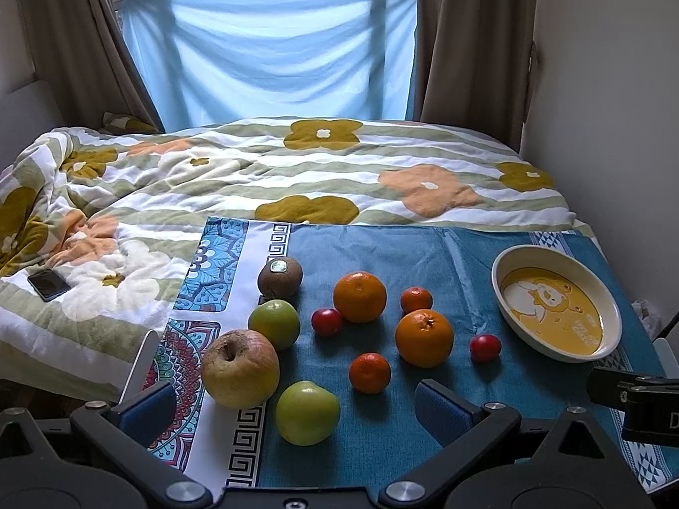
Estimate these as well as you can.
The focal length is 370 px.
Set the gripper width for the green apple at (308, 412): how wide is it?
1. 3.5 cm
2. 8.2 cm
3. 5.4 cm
3
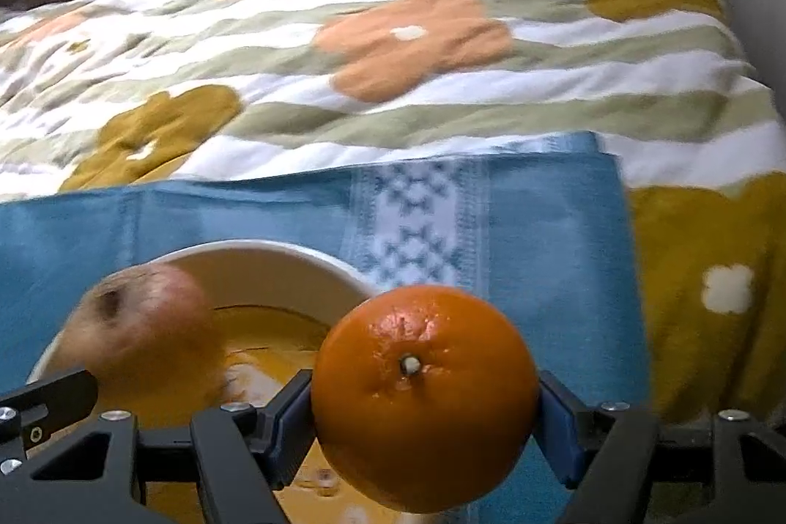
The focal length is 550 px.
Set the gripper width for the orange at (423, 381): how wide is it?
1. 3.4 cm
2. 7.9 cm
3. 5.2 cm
3
